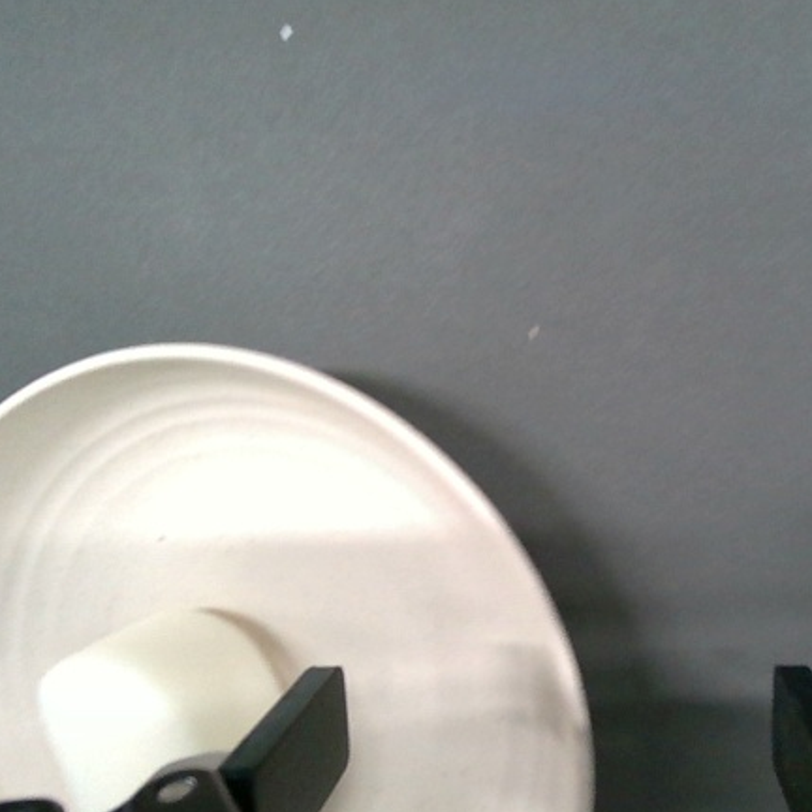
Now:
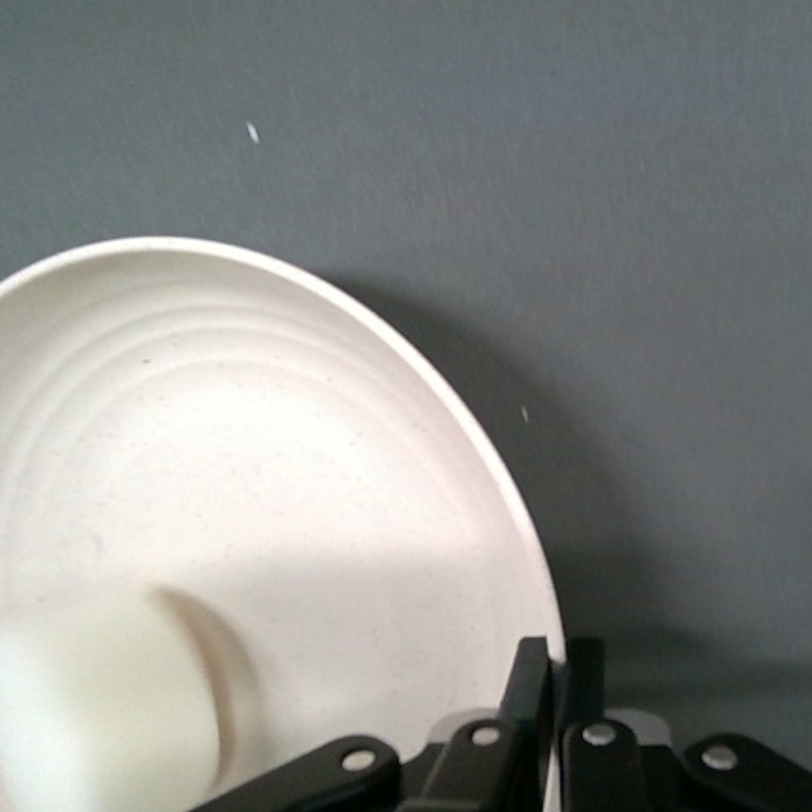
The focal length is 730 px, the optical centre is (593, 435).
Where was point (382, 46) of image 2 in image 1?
out of view
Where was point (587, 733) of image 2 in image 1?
on the gripper
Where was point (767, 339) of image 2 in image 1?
[772, 283]
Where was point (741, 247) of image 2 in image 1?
[754, 191]
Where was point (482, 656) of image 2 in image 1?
[469, 572]
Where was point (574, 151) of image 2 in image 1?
[600, 84]
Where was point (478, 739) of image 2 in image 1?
on the gripper
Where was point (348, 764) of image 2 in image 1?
on the gripper
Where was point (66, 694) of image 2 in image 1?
[58, 581]
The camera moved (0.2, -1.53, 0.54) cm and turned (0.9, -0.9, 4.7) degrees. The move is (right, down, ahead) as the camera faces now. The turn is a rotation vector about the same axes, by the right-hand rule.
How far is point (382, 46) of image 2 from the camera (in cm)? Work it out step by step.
Match in image 1: out of view, so can't triangulate
Depth by eye ≈ 18.0 cm
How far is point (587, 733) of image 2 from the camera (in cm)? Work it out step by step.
Match in image 1: it moves with the camera, so can't triangulate
Depth by eye ≈ 12.0 cm
